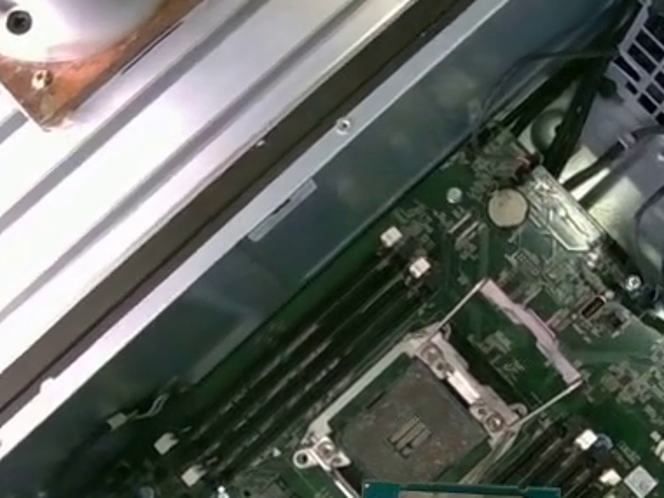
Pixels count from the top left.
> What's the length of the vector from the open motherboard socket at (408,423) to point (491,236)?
around 10.3 cm
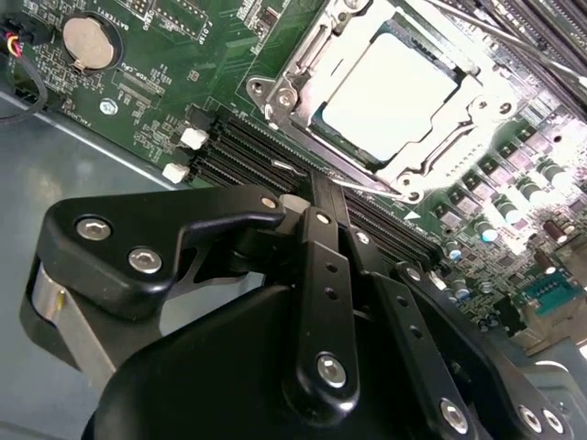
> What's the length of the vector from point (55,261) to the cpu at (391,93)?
around 13.2 cm
